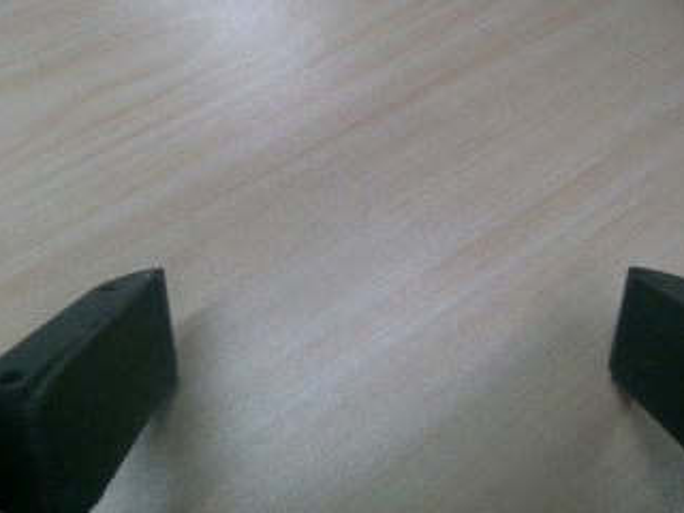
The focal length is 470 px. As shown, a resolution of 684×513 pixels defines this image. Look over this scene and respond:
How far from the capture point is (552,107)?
0.449 feet

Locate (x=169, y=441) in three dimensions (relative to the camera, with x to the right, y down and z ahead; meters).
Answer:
(-0.035, 0.038, 0.096)

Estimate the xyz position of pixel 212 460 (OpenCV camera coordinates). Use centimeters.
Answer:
(-2.6, 4.1, 9.4)

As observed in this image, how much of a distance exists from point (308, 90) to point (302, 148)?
2.2 centimetres

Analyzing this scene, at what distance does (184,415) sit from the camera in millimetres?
98

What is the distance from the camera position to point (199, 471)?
0.306 ft

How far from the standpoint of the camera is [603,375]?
0.332 ft

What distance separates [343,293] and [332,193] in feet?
0.094

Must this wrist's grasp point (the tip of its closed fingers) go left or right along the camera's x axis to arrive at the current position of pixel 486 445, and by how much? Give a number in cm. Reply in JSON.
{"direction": "right", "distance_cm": 1.9}

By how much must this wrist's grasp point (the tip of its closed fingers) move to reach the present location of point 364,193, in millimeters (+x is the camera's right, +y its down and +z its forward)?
(-5, -24, 10)

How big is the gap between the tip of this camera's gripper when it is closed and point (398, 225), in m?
0.017

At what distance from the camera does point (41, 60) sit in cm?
14.6

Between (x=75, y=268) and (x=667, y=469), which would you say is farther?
(x=75, y=268)

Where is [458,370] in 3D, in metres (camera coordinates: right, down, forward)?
(0.026, 0.025, 0.102)

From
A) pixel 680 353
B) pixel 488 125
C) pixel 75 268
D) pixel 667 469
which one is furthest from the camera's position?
pixel 488 125

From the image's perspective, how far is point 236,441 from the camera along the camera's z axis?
96 millimetres

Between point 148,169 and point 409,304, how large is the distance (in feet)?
0.259

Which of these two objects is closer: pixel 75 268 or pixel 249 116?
pixel 75 268

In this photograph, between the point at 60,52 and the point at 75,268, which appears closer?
the point at 75,268

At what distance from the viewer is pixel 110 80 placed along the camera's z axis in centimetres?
14.2

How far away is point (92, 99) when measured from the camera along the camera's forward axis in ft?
0.455

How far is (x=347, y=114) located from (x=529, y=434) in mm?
96

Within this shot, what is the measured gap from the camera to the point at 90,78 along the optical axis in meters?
0.143

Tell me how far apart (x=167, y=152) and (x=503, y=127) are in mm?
96

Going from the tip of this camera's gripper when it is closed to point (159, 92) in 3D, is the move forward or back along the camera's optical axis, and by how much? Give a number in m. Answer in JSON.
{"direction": "forward", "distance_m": 0.026}

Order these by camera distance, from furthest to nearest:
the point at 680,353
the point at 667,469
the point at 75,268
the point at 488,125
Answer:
the point at 488,125 → the point at 75,268 → the point at 667,469 → the point at 680,353

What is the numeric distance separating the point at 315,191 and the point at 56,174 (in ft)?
0.233
